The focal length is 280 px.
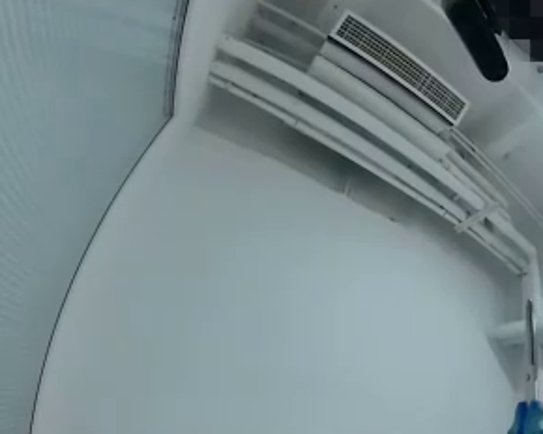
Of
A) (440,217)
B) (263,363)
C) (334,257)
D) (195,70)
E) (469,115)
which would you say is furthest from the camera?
(440,217)

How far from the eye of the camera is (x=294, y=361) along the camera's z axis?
4.261 ft

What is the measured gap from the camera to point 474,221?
1686 millimetres

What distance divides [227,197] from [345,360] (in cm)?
110.6

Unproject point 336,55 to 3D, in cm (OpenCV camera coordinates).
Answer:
(28.0, -87.4, 149.2)

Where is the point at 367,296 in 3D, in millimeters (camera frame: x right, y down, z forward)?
(562, 468, 1592)

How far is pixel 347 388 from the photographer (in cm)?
127.1

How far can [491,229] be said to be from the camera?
1.808m

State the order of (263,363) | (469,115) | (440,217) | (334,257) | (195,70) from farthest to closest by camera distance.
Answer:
(440,217) → (469,115) → (334,257) → (195,70) → (263,363)

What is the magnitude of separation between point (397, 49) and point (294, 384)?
1.784m

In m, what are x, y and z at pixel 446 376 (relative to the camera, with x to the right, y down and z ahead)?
(1.128, 1.056, 1.425)

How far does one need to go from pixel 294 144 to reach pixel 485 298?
202.3 cm

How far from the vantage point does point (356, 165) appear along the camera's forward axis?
212.3 centimetres

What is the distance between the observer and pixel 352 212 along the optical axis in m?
1.889

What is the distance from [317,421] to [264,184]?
136.1cm

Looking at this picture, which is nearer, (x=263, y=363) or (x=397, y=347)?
(x=263, y=363)

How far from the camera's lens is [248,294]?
1.427m

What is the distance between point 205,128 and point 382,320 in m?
1.608

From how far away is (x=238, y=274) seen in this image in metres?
1.472

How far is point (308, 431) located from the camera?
44.18 inches

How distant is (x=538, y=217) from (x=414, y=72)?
1.669m
